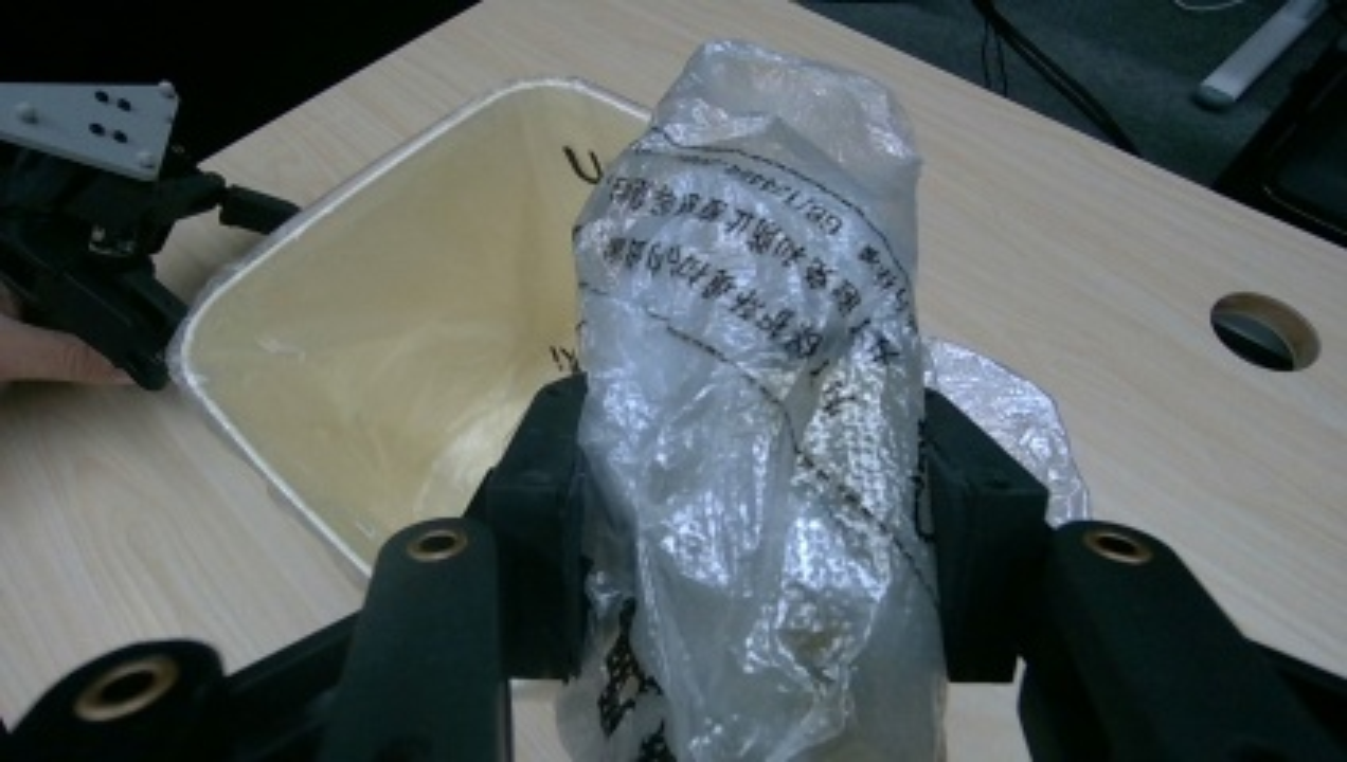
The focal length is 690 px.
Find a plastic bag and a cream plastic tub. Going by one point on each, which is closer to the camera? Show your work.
Plastic bag: pixel (764, 655), depth: about 6.8 cm
Cream plastic tub: pixel (373, 344), depth: about 25.4 cm
Depths: 6.8 < 25.4
Answer: plastic bag
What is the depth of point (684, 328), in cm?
8.1
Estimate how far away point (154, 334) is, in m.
0.29
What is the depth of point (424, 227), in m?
0.25
